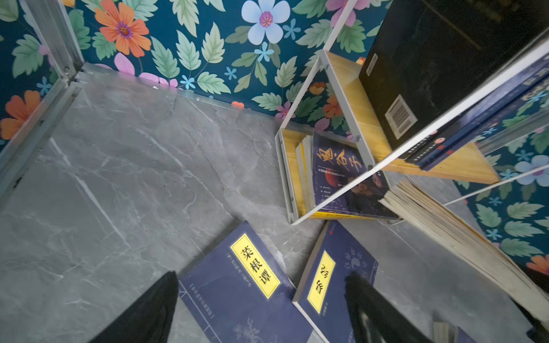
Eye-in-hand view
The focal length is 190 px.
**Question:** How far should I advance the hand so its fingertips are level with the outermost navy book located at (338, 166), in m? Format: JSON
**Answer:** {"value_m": 0.298}

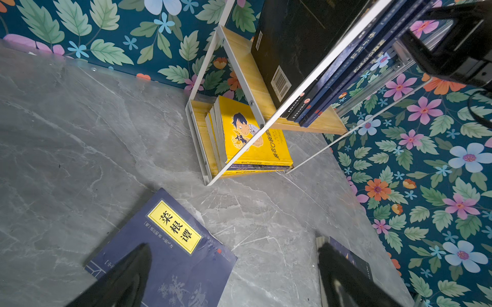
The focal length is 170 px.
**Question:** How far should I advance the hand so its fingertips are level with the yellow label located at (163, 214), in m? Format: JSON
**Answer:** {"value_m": 0.152}

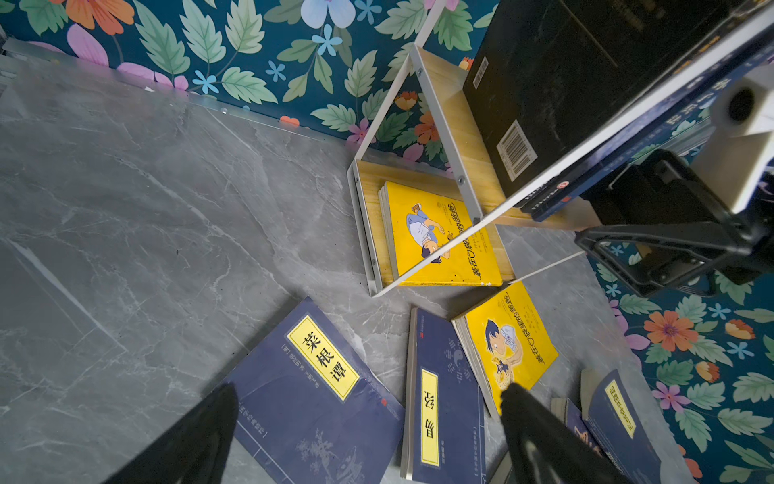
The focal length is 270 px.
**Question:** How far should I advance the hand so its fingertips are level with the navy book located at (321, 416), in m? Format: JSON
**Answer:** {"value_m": 0.116}

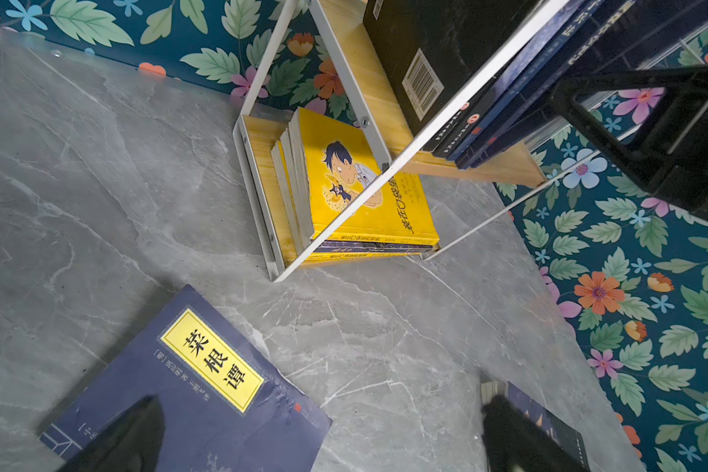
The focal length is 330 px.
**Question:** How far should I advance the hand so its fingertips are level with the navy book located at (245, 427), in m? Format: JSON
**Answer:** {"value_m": 0.117}

